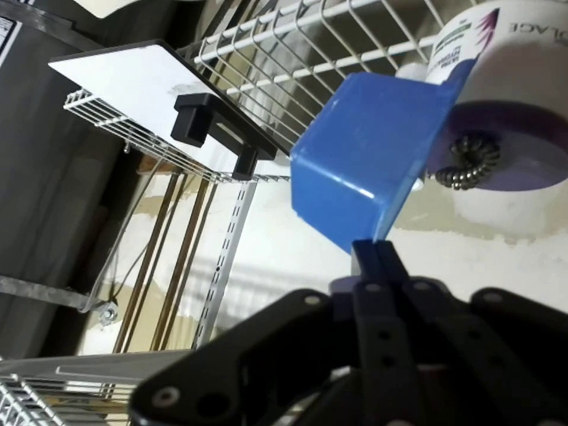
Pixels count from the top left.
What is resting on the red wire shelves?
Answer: The wire shelves are white, not red.
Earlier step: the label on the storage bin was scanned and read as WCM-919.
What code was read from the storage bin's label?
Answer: WCM-919
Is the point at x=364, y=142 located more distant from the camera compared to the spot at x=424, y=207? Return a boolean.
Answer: false
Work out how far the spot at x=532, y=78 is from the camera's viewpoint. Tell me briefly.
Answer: About 22.7 centimetres.
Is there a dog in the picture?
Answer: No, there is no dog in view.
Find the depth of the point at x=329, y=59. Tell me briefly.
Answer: About 37.0 centimetres from the camera.
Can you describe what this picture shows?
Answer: A black gripper is at a blue plastic object near white wire shelving, with a white and purple container and a white panel with a black fitting nearby.
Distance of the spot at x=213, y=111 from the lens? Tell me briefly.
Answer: Close to 47.5 centimetres.
